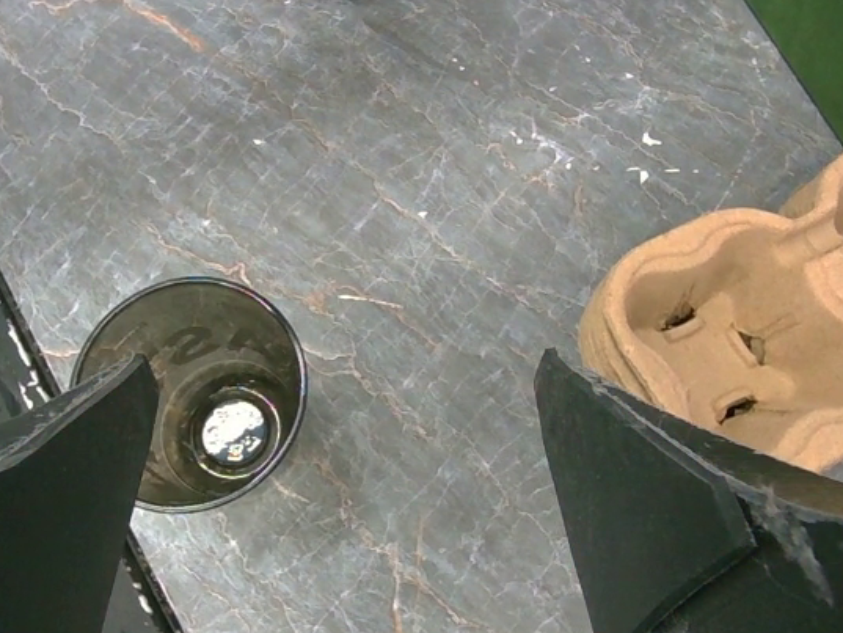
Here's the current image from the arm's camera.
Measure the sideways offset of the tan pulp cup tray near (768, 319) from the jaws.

18.5 centimetres to the right

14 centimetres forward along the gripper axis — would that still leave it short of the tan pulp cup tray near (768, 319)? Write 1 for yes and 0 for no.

0

